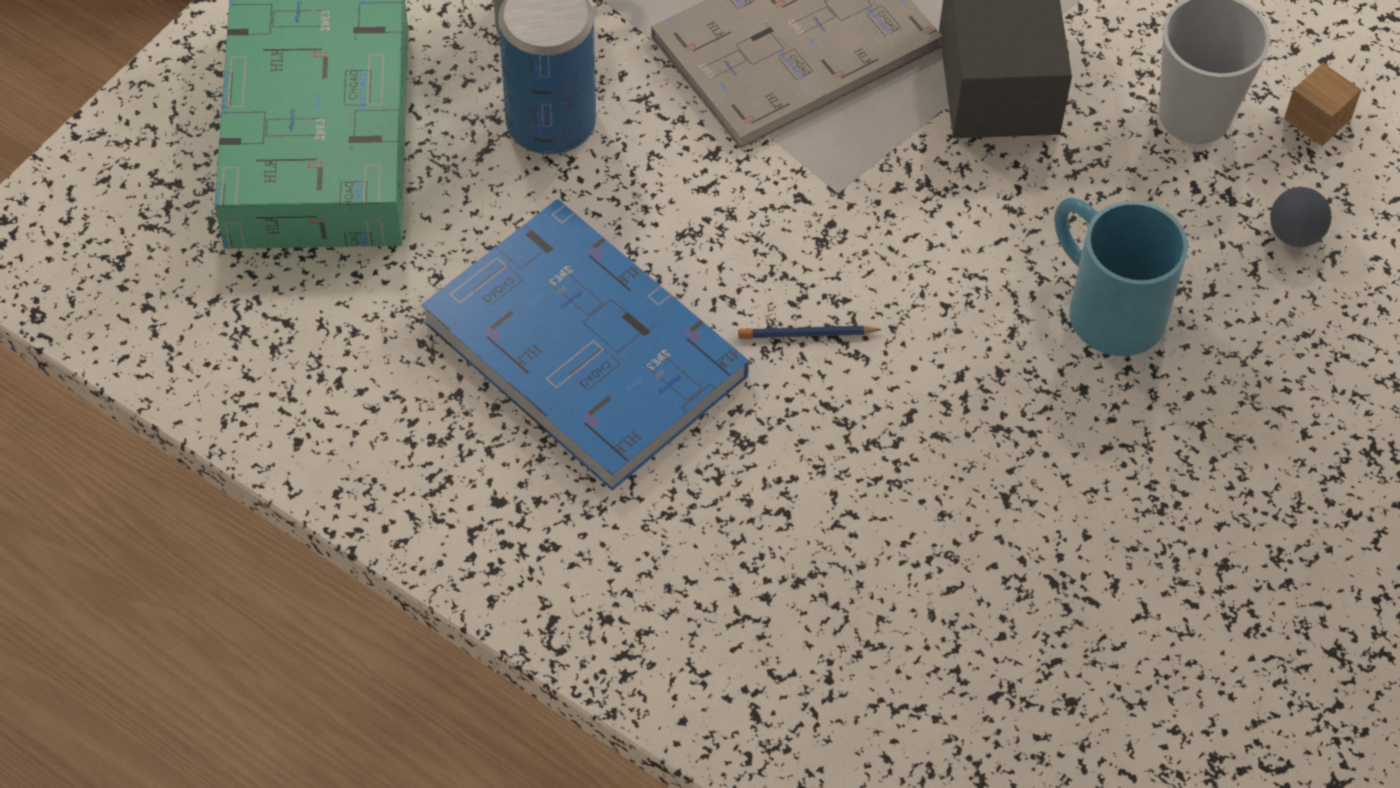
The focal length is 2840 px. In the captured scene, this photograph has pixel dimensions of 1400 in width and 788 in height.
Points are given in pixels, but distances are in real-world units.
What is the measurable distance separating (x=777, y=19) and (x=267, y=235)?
0.413 meters

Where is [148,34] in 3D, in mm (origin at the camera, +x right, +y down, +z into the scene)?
(-629, -410, 3235)

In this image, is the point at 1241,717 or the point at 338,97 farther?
the point at 338,97

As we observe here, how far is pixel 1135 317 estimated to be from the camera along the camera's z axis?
6.307 feet

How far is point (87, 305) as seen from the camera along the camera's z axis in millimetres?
1972

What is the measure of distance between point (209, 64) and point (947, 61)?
0.542 m

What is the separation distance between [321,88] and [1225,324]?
2.156 feet

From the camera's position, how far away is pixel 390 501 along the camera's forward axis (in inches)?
74.51

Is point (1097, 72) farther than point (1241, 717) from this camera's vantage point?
Yes

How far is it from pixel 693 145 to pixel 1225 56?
0.390m

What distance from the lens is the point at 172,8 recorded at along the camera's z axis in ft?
10.682

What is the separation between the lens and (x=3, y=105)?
10.426ft

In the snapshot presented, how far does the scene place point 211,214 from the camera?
2014mm

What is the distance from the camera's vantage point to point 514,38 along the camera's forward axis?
1949 mm

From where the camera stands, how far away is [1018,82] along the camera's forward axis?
200.8cm

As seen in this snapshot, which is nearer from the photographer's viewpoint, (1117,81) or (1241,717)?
(1241,717)

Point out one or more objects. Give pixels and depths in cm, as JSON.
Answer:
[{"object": "pencil", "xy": [804, 331], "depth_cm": 196.2}, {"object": "box", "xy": [1005, 67], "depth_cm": 200.8}]

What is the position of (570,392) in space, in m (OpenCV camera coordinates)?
(-0.087, -0.001, 1.915)
